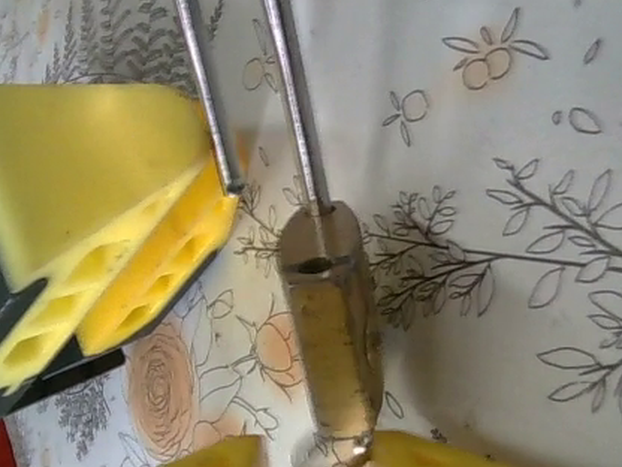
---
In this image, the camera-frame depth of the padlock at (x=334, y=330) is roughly 8 cm.
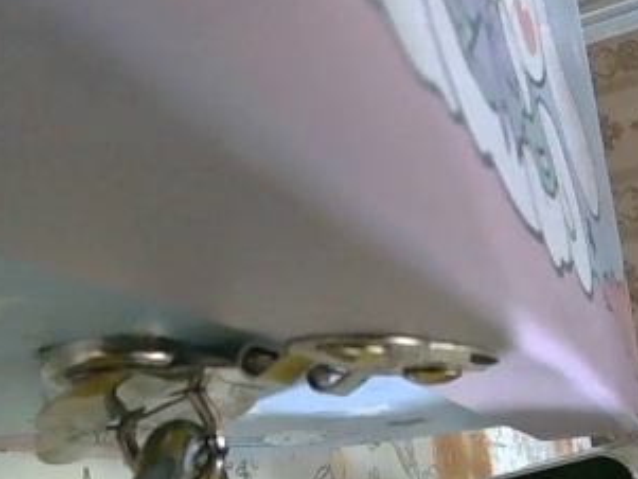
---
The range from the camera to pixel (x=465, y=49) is 7 cm.
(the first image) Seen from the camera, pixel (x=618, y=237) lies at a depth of 8 cm.
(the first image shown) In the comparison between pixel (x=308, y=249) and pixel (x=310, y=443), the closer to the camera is pixel (x=308, y=249).
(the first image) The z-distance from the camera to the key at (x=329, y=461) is 11 cm.
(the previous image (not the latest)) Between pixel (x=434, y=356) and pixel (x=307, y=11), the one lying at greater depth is pixel (x=307, y=11).
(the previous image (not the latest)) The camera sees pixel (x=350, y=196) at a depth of 11 cm.
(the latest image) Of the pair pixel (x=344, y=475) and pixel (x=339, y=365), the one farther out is pixel (x=344, y=475).
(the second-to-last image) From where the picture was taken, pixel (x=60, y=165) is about 9 cm away.
